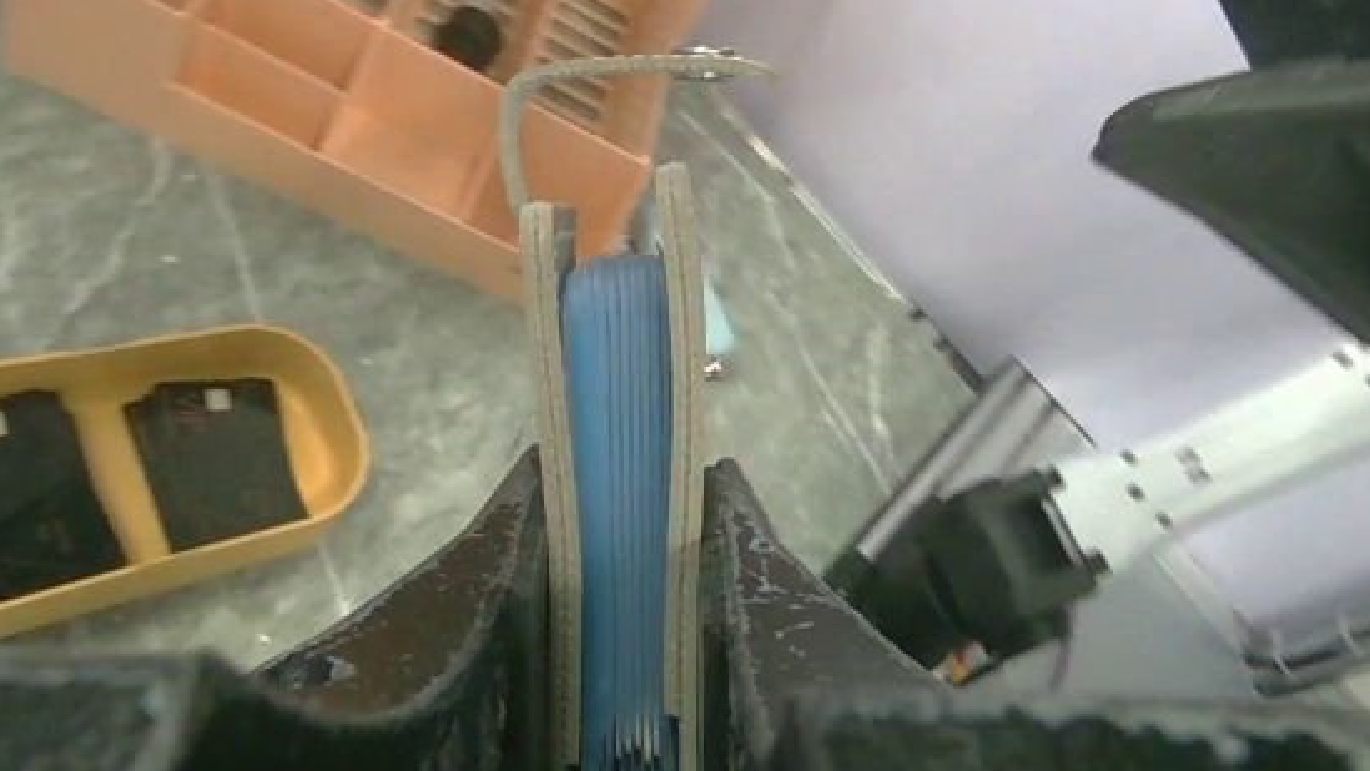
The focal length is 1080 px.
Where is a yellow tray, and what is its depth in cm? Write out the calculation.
Location: (101, 378)
Opposite edges: (74, 354), (135, 598)
Size in pixels = √((135 − 74)² + (598 − 354)²) = 252 px
True size ≈ 10.8 cm
Distance from the camera = focal length × true size ÷ size in pixels = 1080 × 10.8 ÷ 252 = 46.3 cm
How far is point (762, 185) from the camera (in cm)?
81.6
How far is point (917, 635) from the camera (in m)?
0.583
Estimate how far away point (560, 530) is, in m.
0.111
